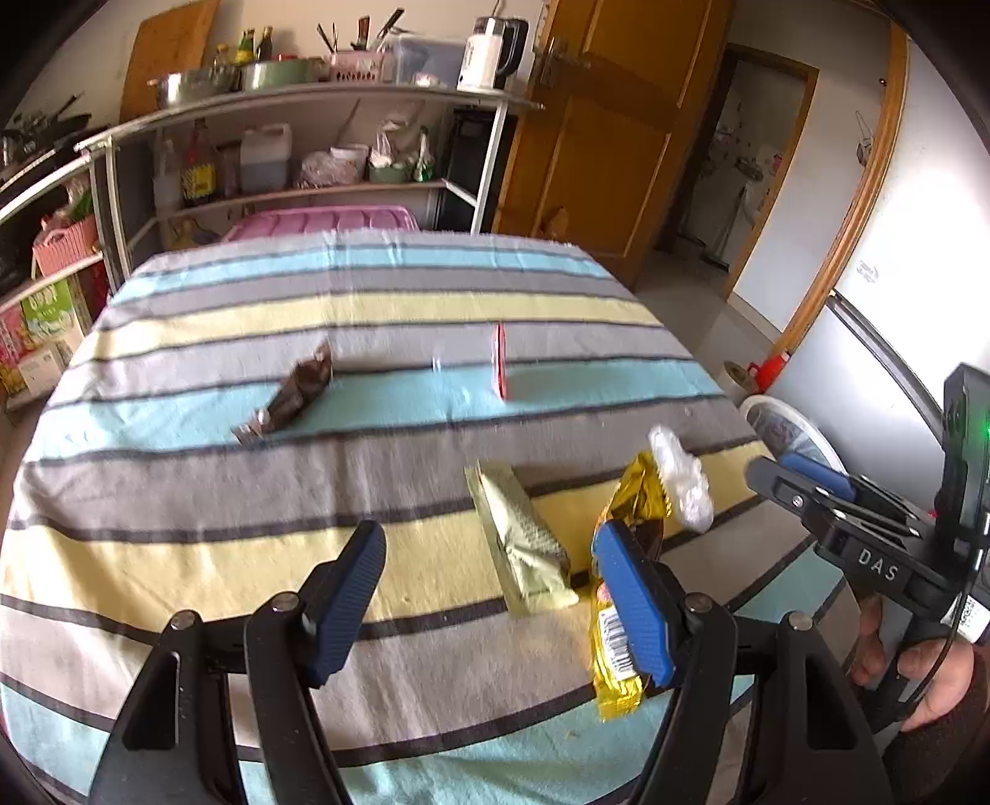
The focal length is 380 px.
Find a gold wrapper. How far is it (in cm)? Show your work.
Pixel: (531, 560)
Opposite edges: (488, 546), (547, 527)
Span in pixels = √((547 - 488)² + (546 - 527)²) = 62 px
Real span ≈ 2.8 cm
Depth = focal length · real span / span in pixels = 380 · 2.8 / 62 = 17.2 cm
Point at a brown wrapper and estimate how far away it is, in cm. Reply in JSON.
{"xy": [310, 376], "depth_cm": 20.3}
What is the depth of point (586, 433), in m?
0.235
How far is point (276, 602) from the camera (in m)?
0.068
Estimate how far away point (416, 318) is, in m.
0.283
